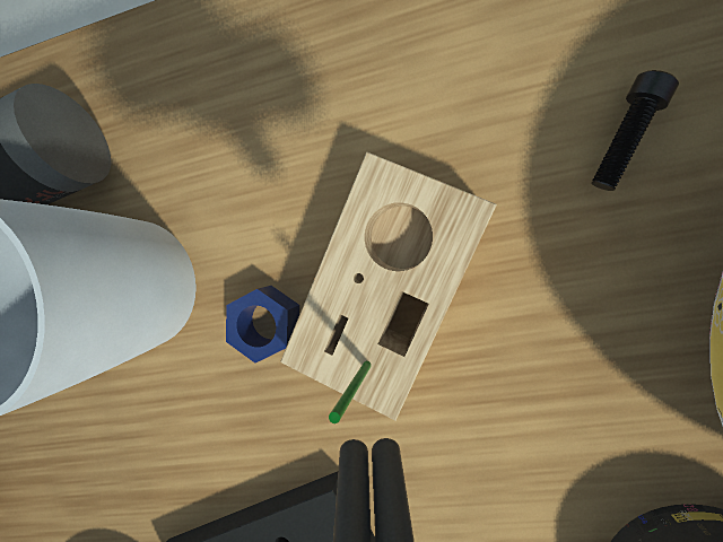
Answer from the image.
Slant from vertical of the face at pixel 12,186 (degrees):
36
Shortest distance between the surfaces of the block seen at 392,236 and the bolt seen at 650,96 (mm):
51
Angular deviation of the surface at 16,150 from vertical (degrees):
65
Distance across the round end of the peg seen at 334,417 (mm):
4
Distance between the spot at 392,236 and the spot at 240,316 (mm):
103
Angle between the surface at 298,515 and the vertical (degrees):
90
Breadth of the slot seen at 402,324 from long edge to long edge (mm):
15
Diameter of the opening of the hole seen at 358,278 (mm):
5
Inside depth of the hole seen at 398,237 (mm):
21
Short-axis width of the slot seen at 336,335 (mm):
5
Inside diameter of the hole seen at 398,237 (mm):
34
